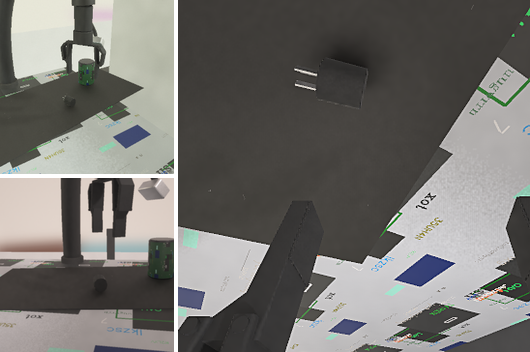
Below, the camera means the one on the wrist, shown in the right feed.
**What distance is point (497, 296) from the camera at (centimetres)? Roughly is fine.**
Approximately 51 centimetres

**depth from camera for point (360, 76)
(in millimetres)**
Approximately 205 millimetres

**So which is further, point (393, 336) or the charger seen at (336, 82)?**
Point (393, 336)

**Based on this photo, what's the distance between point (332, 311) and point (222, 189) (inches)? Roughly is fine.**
Approximately 17 inches

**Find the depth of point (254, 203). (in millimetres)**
Approximately 388 millimetres

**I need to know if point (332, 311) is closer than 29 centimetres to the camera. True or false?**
False

